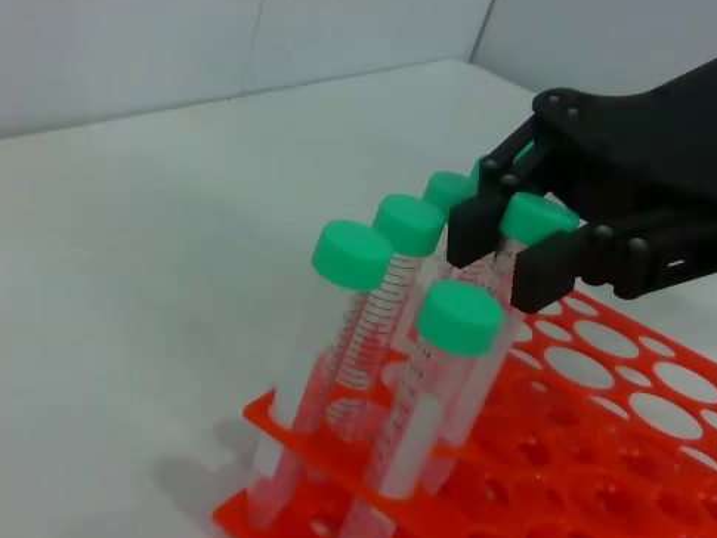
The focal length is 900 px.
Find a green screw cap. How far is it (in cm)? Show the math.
Location: (461, 317)
Endpoints: (424, 301), (495, 335)
Apparent span = sqrt((495 - 424)**2 + (335 - 301)**2) = 79 px
Actual span ~ 2.0 cm
Distance from the camera = focal length * actual span / apparent span = 900 * 2.0 / 79 = 22.8 cm
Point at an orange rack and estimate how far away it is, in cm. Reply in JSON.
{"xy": [652, 526], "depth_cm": 30.0}
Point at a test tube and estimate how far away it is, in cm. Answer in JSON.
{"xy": [352, 253], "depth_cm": 24.7}
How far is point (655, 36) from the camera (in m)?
0.819
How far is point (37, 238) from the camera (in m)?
0.430
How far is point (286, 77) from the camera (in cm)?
68.4
